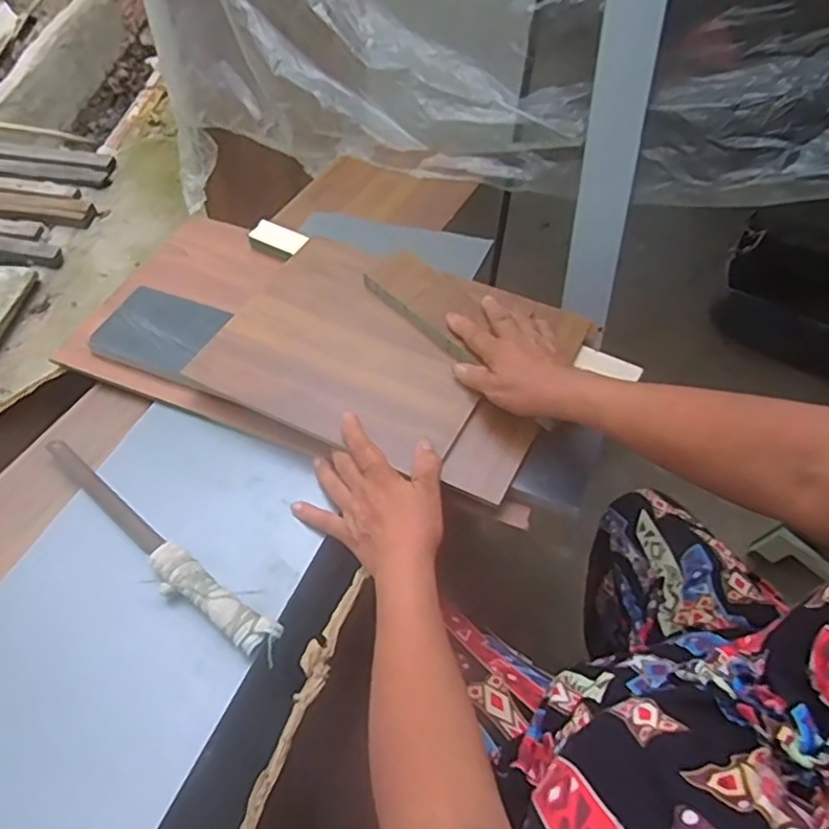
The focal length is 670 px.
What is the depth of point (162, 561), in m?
0.556
